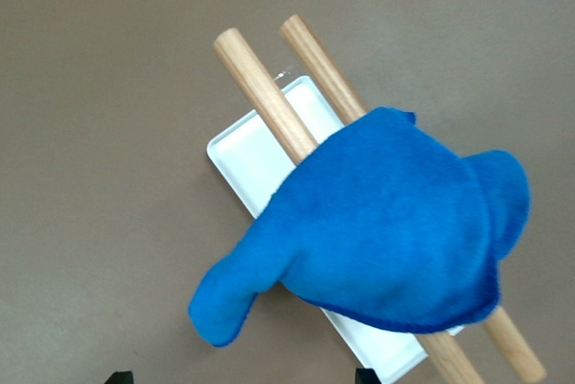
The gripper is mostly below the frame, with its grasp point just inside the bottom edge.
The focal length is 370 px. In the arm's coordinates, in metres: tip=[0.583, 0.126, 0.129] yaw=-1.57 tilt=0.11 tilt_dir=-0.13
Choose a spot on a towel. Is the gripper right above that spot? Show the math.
Towel: at (387, 231)
Going straight down, the gripper lands at: (255, 317)
Error right in the image ≈ 0.059 m
Error up in the image ≈ 0.063 m
Image right, in the arm's axes = (cos(yaw), sin(yaw)) = (cos(-1.57), sin(-1.57)) = (0.001, -1.000)
Image up, in the arm's axes = (-sin(yaw), cos(yaw)) = (1.000, 0.001)
Move = error right * image right + error up * image up = 0.059 * (0.001, -1.000) + 0.063 * (1.000, 0.001) = (0.063, -0.059) m
Goal = tip + move = (0.583, 0.126) + (0.063, -0.059) = (0.646, 0.067) m
Distance to move = sqrt(0.063^2 + (-0.059)^2) = 0.086 m
Lined up (within 0.02 m)? 0.086 >= 0.02, so no
